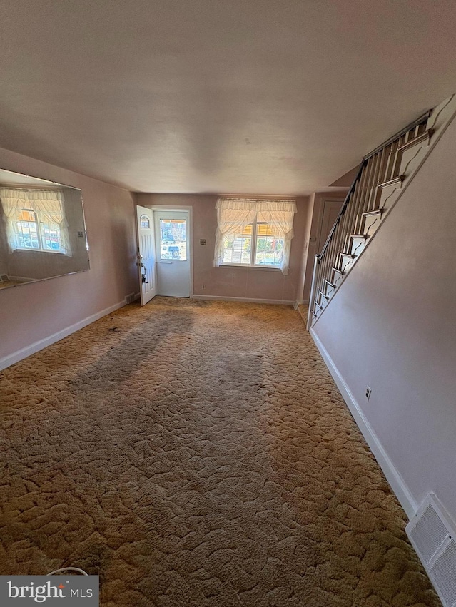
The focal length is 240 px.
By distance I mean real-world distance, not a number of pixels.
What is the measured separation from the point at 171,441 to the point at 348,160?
10.3 feet

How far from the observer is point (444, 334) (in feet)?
4.05

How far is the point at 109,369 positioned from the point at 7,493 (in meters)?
1.35

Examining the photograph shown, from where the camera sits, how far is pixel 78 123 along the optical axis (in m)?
1.82

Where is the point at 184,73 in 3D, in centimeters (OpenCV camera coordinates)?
(-22, -116, 122)

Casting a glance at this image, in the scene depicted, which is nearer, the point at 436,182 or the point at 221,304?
the point at 436,182

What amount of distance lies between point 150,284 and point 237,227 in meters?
2.25

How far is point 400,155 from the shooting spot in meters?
1.83

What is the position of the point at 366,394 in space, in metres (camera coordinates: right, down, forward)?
(1.13, 0.74, 1.98)

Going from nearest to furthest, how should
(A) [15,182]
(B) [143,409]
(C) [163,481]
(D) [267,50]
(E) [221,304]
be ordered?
(D) [267,50] < (C) [163,481] < (B) [143,409] < (A) [15,182] < (E) [221,304]

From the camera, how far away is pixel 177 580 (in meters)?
1.08

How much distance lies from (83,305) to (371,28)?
420 cm

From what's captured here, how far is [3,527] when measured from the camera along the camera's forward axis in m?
1.26

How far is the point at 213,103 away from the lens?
58.7 inches

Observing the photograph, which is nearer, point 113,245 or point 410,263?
point 410,263

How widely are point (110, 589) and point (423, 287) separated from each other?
215 cm

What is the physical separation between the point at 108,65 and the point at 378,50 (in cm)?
122

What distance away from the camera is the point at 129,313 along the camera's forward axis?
4541 mm

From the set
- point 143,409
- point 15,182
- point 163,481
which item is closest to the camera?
point 163,481

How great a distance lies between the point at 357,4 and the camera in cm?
82

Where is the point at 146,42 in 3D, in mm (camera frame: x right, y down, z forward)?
(-345, -1107, 1026)

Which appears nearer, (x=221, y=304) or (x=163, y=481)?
(x=163, y=481)

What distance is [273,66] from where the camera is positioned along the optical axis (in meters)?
1.15
